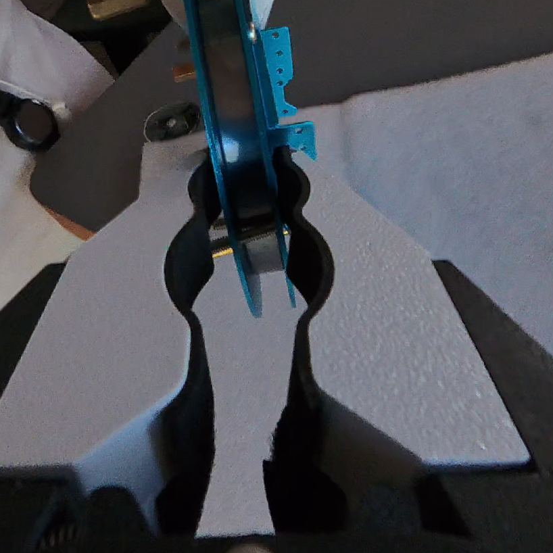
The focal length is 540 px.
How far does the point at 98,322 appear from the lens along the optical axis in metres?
0.084

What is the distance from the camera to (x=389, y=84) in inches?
10.69

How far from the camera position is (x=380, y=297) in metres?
0.089

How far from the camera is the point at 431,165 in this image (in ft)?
0.789
